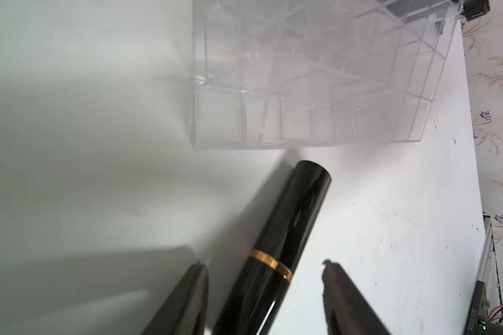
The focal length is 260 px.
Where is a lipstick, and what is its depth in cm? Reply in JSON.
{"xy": [252, 306], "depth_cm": 9.8}
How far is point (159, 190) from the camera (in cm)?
8.7
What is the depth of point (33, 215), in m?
0.07
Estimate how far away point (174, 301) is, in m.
0.07
